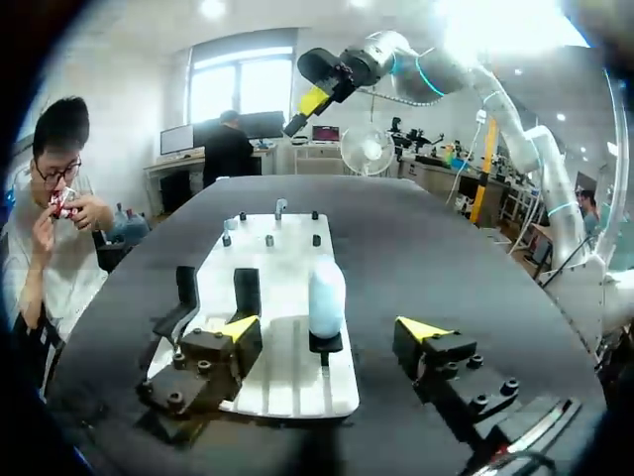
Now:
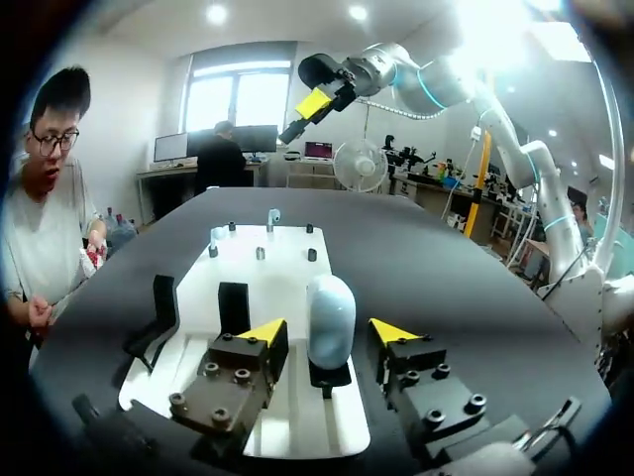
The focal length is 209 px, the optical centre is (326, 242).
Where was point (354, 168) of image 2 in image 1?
[360, 152]
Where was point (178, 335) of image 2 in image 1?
[199, 317]
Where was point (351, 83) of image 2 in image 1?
[348, 78]
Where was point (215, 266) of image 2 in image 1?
[229, 254]
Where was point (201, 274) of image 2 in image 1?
[217, 261]
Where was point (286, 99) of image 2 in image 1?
[290, 85]
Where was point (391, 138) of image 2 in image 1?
[398, 120]
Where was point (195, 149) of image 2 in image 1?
[202, 139]
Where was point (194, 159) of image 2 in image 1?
[201, 149]
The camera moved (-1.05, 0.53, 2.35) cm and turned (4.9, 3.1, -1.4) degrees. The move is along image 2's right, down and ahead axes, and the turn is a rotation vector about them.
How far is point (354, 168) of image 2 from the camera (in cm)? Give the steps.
In image 1: (360, 152)
Lens distortion: too large to triangulate
Depth ~ 115.6 cm
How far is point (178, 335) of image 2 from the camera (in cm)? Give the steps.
In image 1: (199, 317)
Lens distortion: too large to triangulate
Depth ~ 11.6 cm
